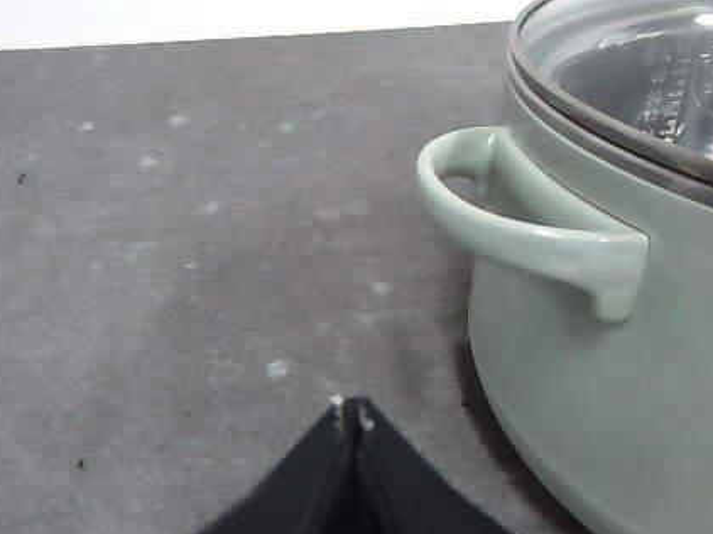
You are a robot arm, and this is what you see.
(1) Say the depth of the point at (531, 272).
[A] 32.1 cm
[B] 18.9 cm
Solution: B
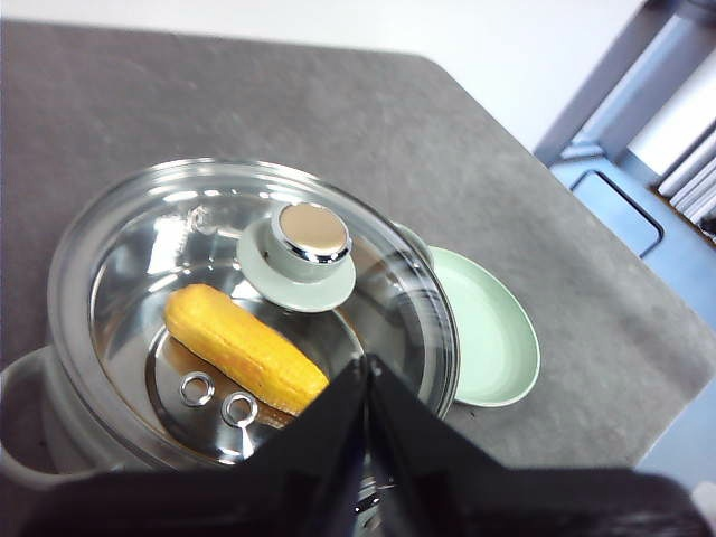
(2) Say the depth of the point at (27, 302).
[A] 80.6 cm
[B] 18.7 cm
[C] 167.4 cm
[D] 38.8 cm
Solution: D
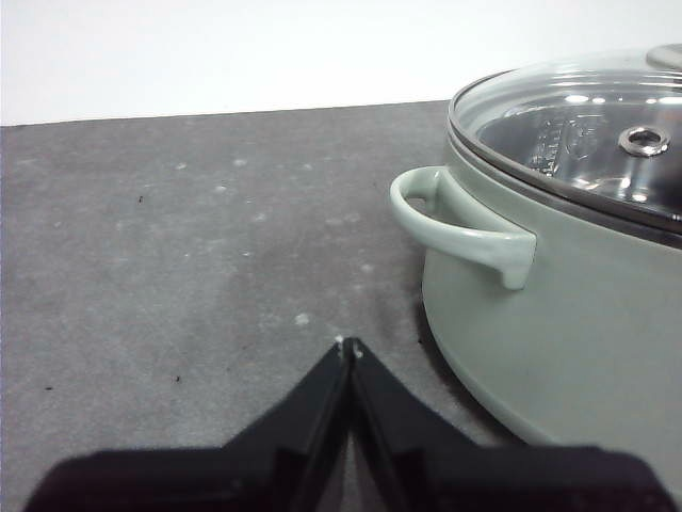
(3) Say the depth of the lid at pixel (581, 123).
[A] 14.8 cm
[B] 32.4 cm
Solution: B
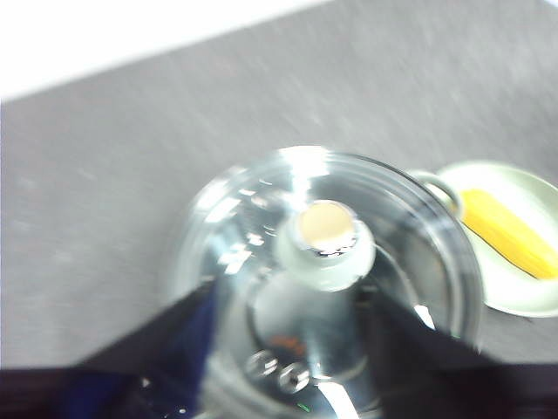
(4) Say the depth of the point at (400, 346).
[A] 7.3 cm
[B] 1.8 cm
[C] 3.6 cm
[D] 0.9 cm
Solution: A
